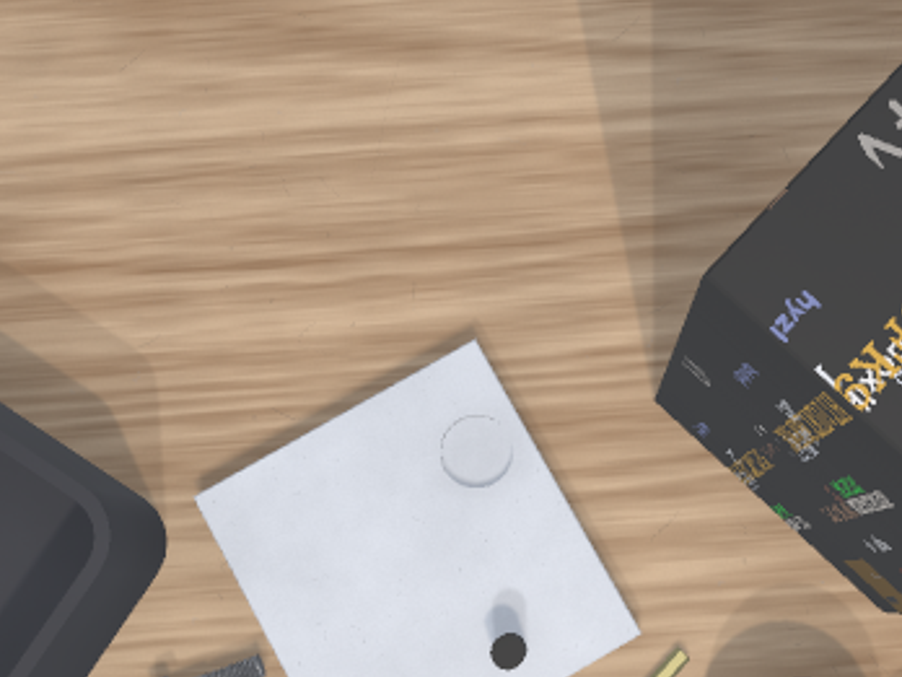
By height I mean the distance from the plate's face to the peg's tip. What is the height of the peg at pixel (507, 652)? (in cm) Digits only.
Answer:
1.8
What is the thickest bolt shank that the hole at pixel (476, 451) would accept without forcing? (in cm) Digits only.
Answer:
2.4
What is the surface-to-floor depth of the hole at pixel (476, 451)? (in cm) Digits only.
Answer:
0.3
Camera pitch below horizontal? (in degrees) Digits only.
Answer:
80
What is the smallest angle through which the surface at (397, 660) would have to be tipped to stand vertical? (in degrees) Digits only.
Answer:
90
